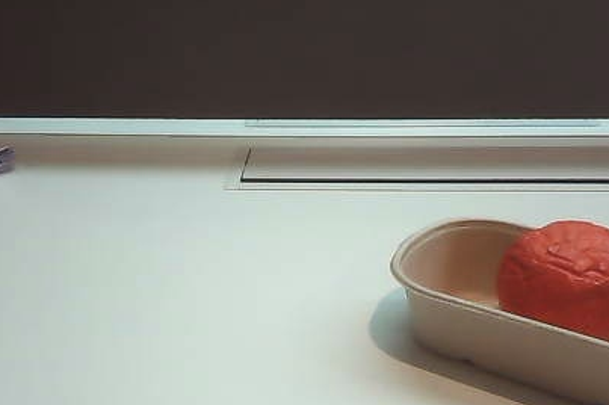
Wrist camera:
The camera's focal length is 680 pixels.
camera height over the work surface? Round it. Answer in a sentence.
The camera is at 23 centimeters.

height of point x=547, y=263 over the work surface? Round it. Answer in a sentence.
Its height is 6 centimeters.

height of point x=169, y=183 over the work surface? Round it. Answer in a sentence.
It's 0 centimeters up.

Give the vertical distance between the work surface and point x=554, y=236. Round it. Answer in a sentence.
Its height is 7 centimeters.

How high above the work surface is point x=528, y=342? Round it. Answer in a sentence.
Its height is 4 centimeters.

